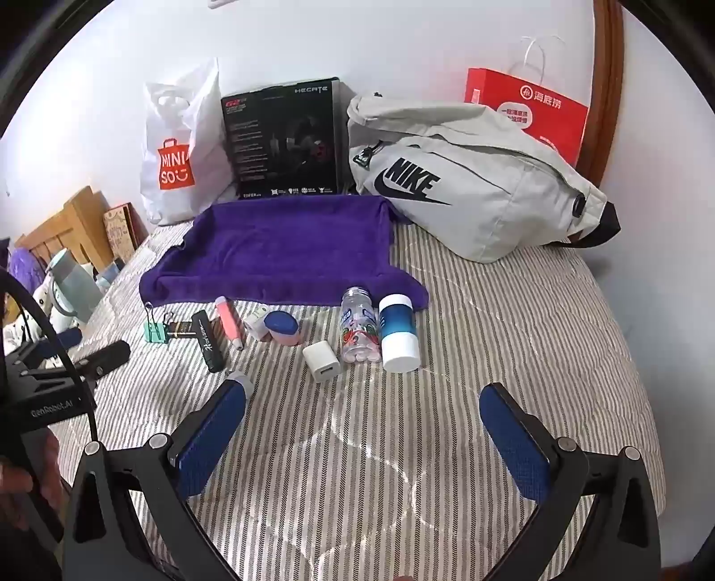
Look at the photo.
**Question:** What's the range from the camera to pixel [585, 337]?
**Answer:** Roughly 0.278 m.

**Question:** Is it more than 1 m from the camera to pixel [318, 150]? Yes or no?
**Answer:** No.

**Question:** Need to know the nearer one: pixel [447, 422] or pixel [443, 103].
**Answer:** Pixel [447, 422].

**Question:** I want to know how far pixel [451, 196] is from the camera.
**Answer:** Roughly 0.331 m.

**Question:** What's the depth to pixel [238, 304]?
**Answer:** Roughly 0.327 m.

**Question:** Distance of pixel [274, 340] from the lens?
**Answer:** Roughly 0.292 m.

